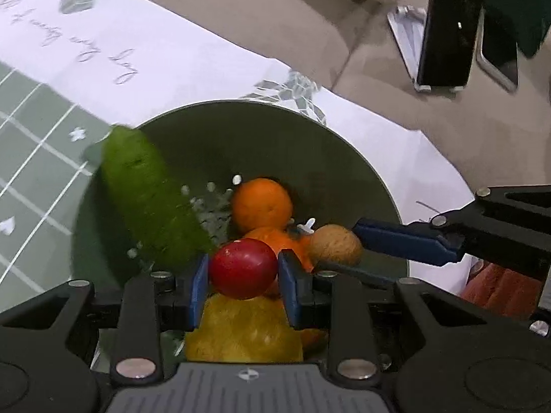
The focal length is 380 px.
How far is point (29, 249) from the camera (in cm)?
24.9
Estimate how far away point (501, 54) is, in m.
0.451
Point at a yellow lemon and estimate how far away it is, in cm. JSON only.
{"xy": [243, 330], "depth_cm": 17.4}
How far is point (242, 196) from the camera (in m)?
0.265
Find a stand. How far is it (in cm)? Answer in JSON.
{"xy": [410, 33], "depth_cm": 43.1}
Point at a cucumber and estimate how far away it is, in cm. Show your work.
Pixel: (150, 196)
Edges: (120, 214), (177, 180)
Apparent span = sqrt((177 - 120)^2 + (214 - 180)^2) = 66 px
Physical span ≈ 3.7 cm
Depth = focal length * physical span / apparent span = 380 * 3.7 / 66 = 21.3 cm
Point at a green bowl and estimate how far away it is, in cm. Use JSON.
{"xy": [271, 118], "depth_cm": 25.1}
